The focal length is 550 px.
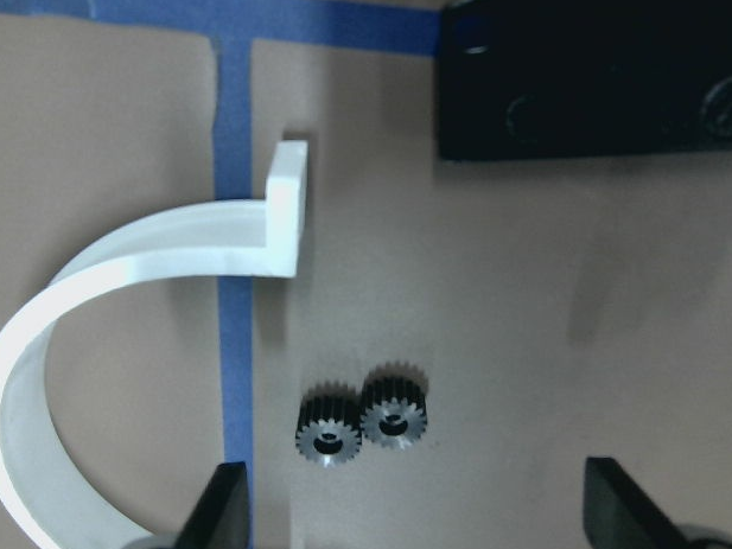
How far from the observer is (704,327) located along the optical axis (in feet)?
0.547

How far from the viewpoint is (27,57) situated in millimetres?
129

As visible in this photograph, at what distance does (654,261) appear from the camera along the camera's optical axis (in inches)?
6.14

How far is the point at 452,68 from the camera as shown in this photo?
0.123 m

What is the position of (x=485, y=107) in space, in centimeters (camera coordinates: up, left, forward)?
(3.8, -2.7, 12.5)

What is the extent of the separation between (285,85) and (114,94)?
4.2cm

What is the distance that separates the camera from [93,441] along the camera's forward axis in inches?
7.46

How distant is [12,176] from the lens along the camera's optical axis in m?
0.143

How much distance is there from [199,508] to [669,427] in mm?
155

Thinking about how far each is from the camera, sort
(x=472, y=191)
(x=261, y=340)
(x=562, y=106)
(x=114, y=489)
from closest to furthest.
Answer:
1. (x=562, y=106)
2. (x=472, y=191)
3. (x=261, y=340)
4. (x=114, y=489)

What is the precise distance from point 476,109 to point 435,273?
0.162 feet

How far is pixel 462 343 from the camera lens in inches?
6.66

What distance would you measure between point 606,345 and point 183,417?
13.9 cm

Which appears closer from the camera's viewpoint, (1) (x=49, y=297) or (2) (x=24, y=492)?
(1) (x=49, y=297)

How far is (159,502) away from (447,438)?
10.9 cm

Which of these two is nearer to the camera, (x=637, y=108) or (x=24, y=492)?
(x=637, y=108)

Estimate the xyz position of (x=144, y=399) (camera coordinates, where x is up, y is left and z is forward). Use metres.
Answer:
(-0.041, 0.072, 0.180)

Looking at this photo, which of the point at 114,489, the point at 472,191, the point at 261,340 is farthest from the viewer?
the point at 114,489

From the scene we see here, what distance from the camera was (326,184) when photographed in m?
0.144

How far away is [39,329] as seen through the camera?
0.136 meters

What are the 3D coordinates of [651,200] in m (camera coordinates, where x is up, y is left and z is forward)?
(0.020, -0.077, 0.147)

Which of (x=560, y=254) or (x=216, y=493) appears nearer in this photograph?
(x=216, y=493)
